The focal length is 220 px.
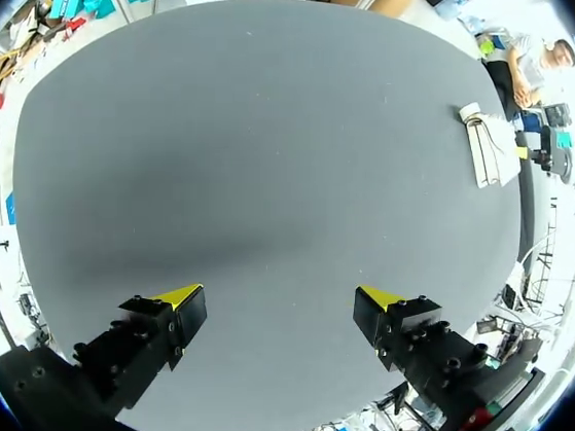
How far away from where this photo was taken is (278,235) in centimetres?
21.4

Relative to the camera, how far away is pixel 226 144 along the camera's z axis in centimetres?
19.9

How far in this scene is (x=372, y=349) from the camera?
0.255 metres

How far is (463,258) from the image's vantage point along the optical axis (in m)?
0.297

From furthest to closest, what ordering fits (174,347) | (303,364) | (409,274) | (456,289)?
1. (456,289)
2. (409,274)
3. (303,364)
4. (174,347)

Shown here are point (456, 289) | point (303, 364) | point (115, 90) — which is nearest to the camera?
point (115, 90)

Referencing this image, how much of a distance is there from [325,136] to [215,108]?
0.119m

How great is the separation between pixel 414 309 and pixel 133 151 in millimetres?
255

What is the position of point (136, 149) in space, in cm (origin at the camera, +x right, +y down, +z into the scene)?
(-15.4, -6.7, 17.6)

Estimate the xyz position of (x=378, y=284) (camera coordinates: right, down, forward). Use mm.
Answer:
(114, 86, 247)

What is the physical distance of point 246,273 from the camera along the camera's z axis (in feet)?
0.685

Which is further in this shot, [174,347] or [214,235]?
[214,235]

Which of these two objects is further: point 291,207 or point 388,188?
point 388,188

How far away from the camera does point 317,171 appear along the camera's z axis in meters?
0.221

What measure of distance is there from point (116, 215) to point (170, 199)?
2.61 inches

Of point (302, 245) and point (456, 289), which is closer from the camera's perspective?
point (302, 245)

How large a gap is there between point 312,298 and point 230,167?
162 millimetres

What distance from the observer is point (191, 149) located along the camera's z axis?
0.191 meters

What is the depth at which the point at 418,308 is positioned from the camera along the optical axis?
0.072 metres

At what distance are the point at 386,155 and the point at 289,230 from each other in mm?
150

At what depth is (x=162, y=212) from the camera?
18.7 centimetres

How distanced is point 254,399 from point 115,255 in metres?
0.257

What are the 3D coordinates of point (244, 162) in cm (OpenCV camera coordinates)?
(-4.2, -5.2, 20.3)
